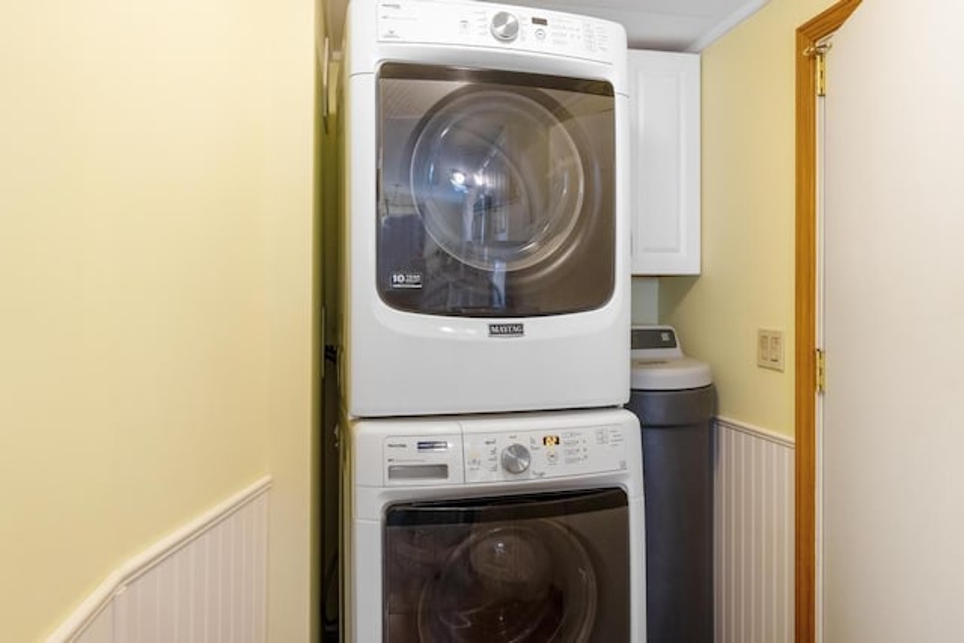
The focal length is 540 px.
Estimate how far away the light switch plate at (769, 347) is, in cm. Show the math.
Edge pixels: (771, 329), (771, 370)
True size ≈ 11.7 cm
Size in the image = 370 − 329 = 41 px
Depth = focal length × true size ÷ size in the image = 540 × 11.7 ÷ 41 = 154.1 cm
